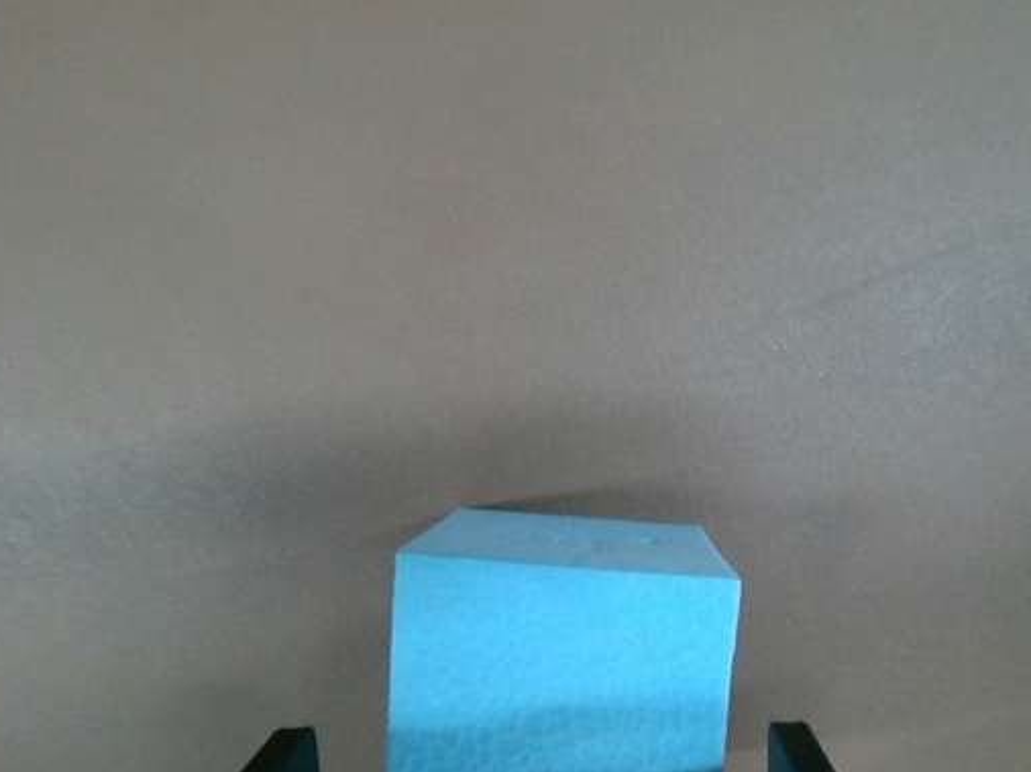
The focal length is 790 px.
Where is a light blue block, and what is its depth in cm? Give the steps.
Location: (565, 644)
Opposite edges: (392, 693), (726, 718)
Size in pixels = √((726 - 392)² + (718 - 693)²) = 335 px
Real size ≈ 5.7 cm
Distance from the camera = focal length × real size / size in pixels = 790 × 5.7 / 335 = 13.4 cm
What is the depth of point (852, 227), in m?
0.188
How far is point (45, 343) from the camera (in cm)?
19.4
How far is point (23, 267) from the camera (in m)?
0.193
